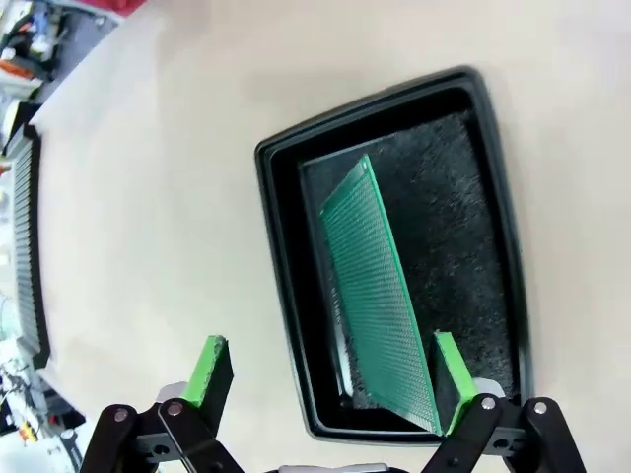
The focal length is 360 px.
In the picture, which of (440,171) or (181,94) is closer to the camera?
(440,171)

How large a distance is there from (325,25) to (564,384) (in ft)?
0.928

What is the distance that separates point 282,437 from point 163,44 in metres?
0.404

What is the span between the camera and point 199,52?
28.7 centimetres

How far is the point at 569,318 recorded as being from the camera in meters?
0.157

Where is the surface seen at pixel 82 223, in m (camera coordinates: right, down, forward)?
(-0.328, -0.030, 0.418)

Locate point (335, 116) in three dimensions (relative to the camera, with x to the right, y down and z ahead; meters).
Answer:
(0.010, -0.070, 0.186)

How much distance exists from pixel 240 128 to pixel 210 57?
87 millimetres

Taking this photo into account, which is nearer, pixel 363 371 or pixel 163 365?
pixel 363 371

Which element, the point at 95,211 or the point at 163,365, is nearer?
the point at 163,365

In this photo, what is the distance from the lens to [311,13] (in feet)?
0.746

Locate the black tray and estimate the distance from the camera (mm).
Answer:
(282,255), 211 mm

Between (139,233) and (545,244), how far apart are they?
35.6 centimetres

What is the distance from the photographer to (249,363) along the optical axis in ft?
0.888

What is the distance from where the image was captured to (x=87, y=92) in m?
0.415

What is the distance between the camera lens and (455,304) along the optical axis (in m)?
0.177

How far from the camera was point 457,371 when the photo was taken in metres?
0.103

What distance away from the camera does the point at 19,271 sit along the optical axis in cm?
57.8
